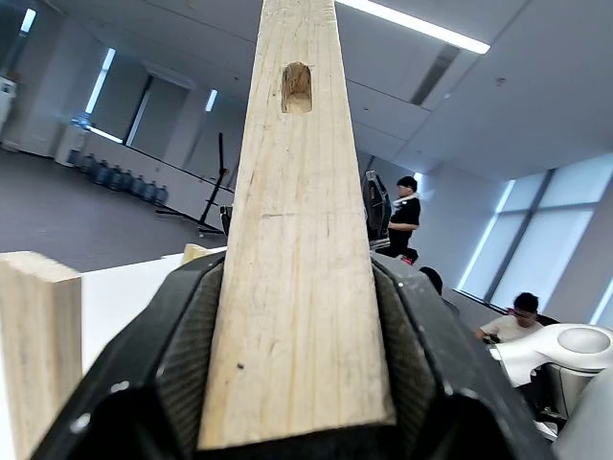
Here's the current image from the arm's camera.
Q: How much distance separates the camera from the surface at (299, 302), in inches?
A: Around 2.9 inches
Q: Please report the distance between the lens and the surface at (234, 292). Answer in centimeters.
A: Around 7.7 centimeters
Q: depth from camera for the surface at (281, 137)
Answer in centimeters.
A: Around 10.4 centimeters
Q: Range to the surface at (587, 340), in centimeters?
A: Around 29.3 centimeters
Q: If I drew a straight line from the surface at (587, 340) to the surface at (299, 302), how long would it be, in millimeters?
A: Around 370 millimeters
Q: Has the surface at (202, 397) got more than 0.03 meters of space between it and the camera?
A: Yep
